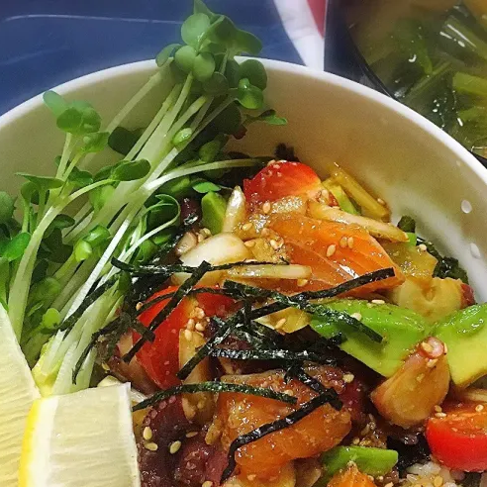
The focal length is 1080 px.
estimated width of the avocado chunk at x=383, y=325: 0.6 in
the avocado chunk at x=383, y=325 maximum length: 1.0 in
